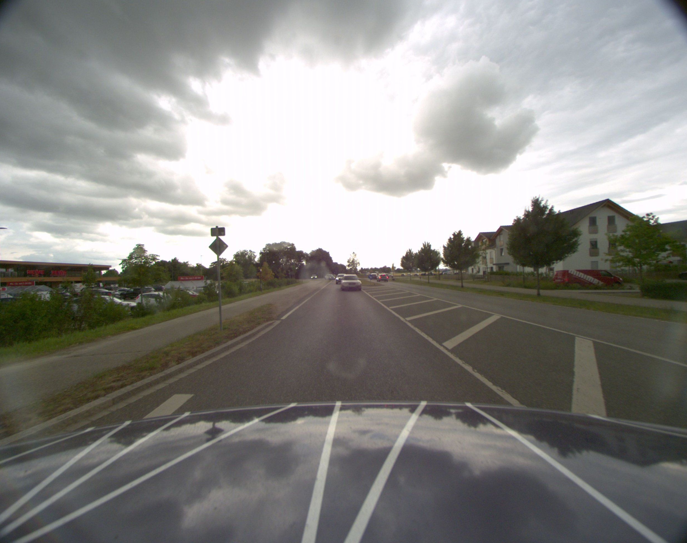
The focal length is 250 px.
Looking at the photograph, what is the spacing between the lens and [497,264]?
45.6 meters

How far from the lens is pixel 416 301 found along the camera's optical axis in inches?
562

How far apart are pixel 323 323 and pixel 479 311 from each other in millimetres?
6729

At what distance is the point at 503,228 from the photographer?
44250mm

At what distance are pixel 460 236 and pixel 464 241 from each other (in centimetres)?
129

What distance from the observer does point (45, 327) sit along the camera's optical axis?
8457 mm

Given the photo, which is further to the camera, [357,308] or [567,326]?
[357,308]

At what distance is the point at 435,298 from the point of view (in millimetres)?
15880

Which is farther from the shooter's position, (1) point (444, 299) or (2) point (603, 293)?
(2) point (603, 293)

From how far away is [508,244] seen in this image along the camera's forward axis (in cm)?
1869

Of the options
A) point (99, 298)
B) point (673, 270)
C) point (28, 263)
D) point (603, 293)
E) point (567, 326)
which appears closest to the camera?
point (567, 326)

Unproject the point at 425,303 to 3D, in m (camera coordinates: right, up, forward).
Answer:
(4.20, -1.69, 13.04)

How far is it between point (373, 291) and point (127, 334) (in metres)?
17.0

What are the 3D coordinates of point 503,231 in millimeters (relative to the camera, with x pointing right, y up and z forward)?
(28068, 7041, 44972)

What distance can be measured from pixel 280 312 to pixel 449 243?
25406 mm

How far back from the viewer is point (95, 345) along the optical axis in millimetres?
7096

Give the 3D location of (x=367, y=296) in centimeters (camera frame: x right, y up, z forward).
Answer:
(167, -176, 1758)

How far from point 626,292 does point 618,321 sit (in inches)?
746

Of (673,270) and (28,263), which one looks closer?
(673,270)

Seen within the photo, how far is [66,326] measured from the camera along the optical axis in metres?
9.60

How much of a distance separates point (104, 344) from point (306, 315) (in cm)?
617

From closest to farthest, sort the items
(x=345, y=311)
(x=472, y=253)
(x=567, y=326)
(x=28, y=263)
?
1. (x=567, y=326)
2. (x=345, y=311)
3. (x=472, y=253)
4. (x=28, y=263)

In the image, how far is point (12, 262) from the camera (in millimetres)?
53964
